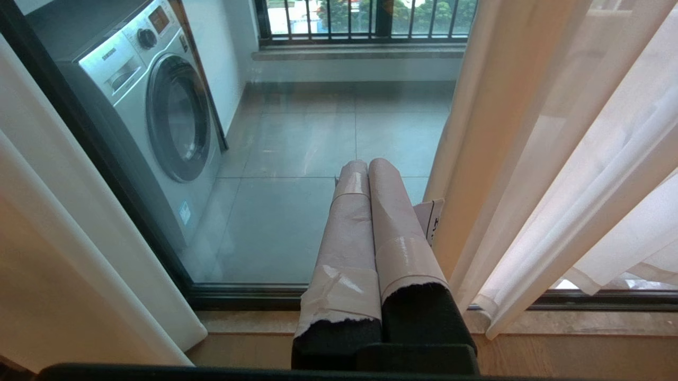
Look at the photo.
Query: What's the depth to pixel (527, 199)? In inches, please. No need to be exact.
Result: 29 inches
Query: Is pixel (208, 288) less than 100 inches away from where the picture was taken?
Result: yes
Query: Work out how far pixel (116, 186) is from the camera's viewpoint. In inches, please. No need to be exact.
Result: 35 inches
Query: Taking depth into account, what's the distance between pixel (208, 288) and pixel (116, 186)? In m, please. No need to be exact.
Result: 0.54 meters
